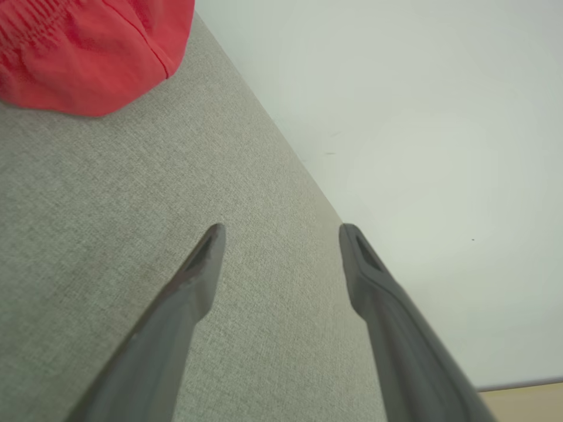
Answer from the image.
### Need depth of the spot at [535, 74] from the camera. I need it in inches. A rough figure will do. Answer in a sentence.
Relative to the camera, the spot at [535, 74] sits at a depth of 18 in.

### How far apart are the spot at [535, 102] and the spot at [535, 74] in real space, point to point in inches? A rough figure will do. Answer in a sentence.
distance from the spot at [535, 102] to the spot at [535, 74] is roughly 2 in

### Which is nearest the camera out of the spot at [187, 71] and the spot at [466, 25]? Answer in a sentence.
In this photo, of the spot at [187, 71] and the spot at [466, 25], the one closer to the camera is the spot at [187, 71].

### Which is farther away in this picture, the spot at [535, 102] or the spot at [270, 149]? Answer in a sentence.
Looking at the spot at [535, 102] and the spot at [270, 149], the one further back is the spot at [535, 102].

